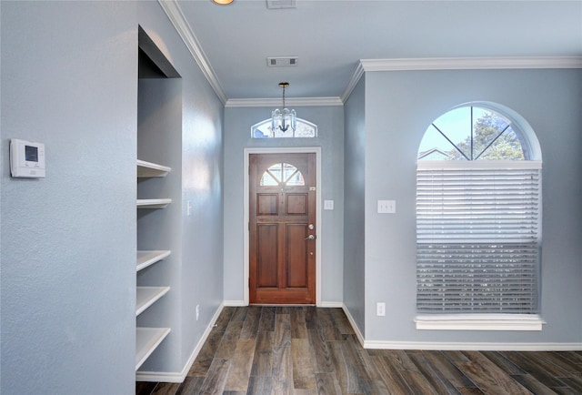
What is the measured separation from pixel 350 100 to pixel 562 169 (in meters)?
2.12

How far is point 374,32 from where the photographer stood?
2.26 metres

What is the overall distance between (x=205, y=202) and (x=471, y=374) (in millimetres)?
2699

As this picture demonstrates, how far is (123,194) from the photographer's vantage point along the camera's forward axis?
1.38m

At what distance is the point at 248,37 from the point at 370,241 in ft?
6.67

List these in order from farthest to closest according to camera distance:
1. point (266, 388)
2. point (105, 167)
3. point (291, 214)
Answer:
1. point (291, 214)
2. point (266, 388)
3. point (105, 167)

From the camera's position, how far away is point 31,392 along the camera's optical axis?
870 millimetres

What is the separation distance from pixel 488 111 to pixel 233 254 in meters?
3.25

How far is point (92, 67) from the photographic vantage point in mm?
1146

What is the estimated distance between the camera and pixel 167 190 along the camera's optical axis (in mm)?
2189

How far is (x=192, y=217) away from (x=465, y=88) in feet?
8.95

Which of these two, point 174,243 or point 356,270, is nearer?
point 174,243

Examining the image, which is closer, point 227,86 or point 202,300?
point 202,300

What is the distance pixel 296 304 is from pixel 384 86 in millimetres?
2777

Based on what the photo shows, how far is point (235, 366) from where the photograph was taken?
7.91ft

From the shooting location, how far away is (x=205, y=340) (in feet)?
9.29

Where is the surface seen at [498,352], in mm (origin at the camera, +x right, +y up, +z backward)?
(1896, -1415, -2682)

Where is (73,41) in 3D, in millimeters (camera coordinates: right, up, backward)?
(-771, 552, -1041)

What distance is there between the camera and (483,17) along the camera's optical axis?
6.81ft

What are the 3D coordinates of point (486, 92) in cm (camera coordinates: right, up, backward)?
(181, 98, -273)

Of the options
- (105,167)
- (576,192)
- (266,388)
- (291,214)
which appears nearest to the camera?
(105,167)

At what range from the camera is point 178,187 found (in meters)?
2.19

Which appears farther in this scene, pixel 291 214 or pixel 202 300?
pixel 291 214
